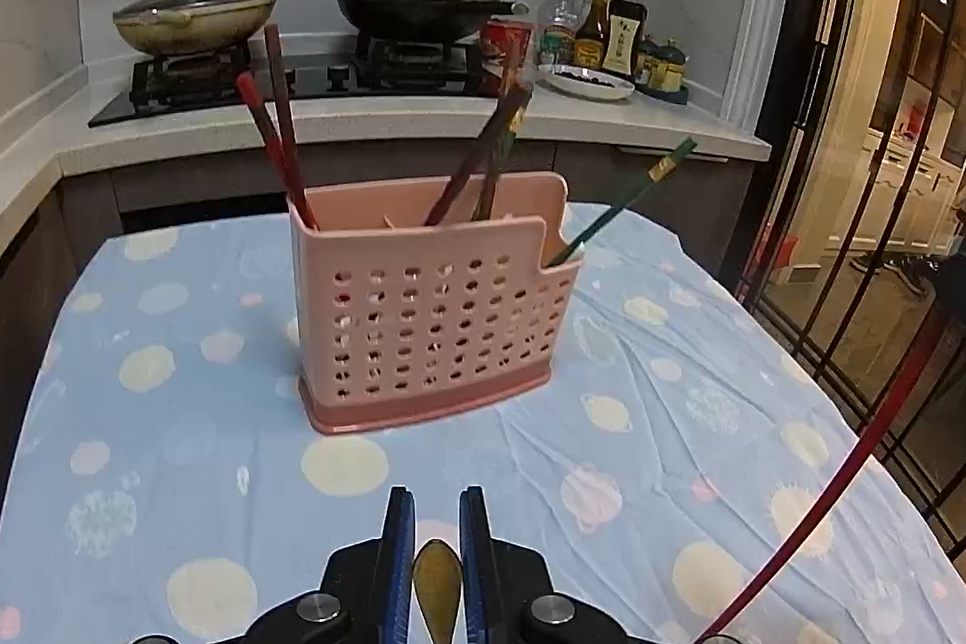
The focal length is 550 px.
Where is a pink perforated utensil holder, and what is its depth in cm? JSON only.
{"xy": [422, 322], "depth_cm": 32.3}
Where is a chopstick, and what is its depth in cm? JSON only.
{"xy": [664, 165], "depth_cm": 31.5}
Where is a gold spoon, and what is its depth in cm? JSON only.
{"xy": [436, 567], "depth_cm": 11.8}
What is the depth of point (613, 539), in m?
0.312
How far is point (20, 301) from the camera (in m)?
0.533
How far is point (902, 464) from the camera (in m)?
0.778
